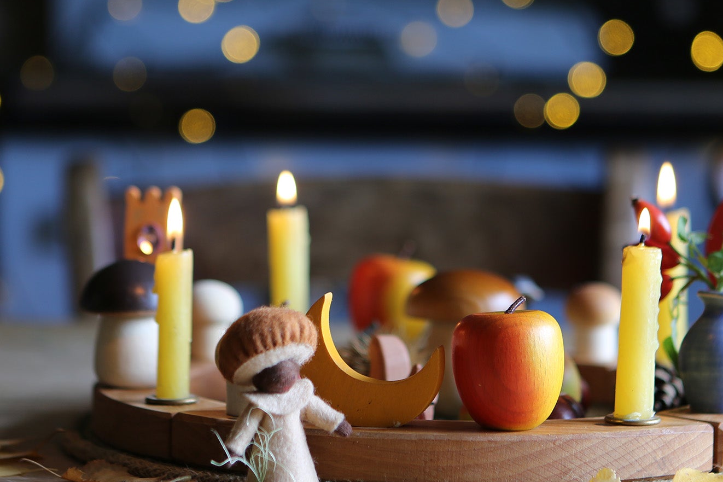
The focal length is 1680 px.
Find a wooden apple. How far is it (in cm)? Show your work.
Location: (508, 366)
Endpoints: (506, 309), (512, 428)
Apparent size = √((512 - 506)² + (428 - 309)²) = 119 px
Actual size ≈ 4.8 cm
Distance from the camera = focal length · actual size / apparent size = 1680 · 4.8 / 119 = 67.8 cm
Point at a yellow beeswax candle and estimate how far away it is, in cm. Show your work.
Location: (175, 313)
Endpoints: (173, 400), (175, 201)
Apparent size = √((175 - 173)² + (400 - 201)²) = 199 px
Actual size ≈ 8.7 cm
Distance from the camera = focal length · actual size / apparent size = 1680 · 8.7 / 199 = 73.4 cm
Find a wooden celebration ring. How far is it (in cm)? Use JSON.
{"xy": [466, 442], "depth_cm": 67.2}
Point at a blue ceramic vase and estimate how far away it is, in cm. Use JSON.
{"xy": [720, 355], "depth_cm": 71.7}
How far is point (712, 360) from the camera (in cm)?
71.8
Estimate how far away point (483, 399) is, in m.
0.677
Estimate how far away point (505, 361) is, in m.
0.670
